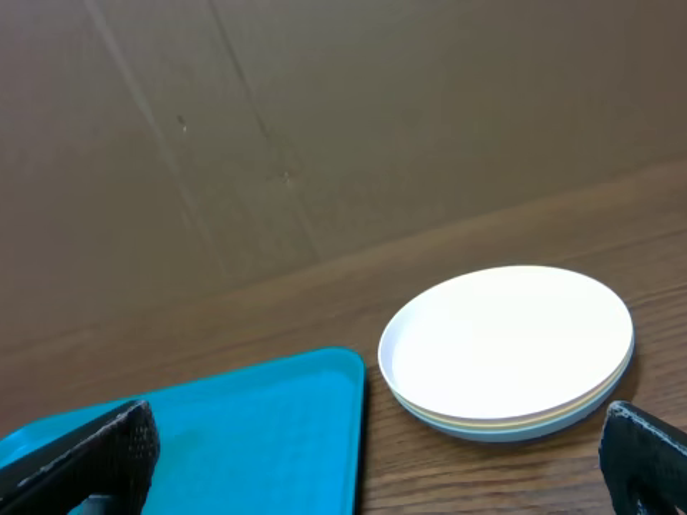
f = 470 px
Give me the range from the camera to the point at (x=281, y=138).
~59 centimeters
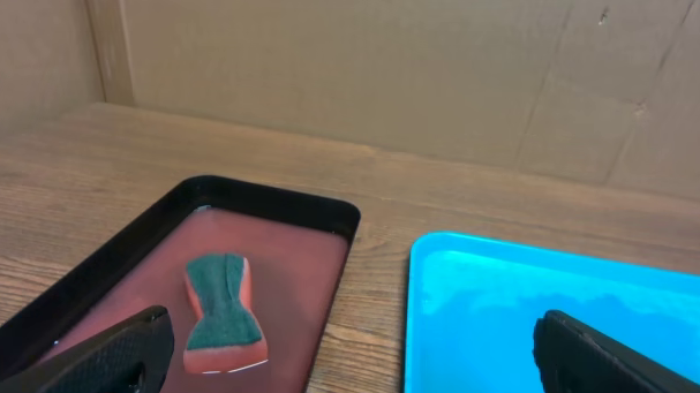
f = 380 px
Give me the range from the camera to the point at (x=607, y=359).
~7 centimeters
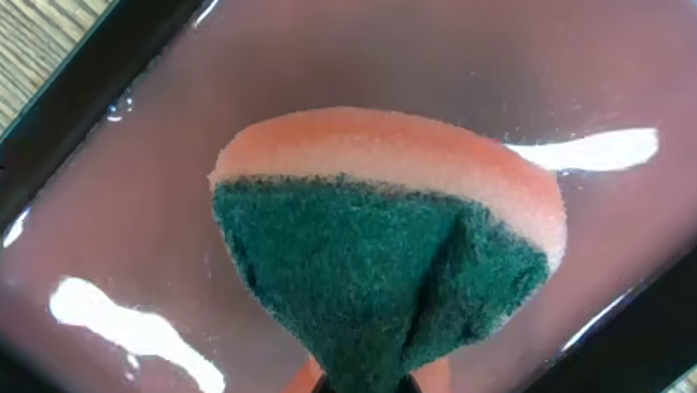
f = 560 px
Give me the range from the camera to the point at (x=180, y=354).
~21 centimeters
